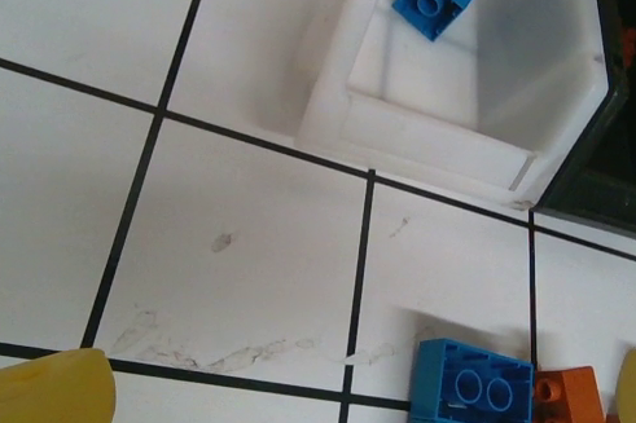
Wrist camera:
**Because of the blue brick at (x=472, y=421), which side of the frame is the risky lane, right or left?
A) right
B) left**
A

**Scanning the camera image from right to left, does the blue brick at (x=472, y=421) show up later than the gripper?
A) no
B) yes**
A

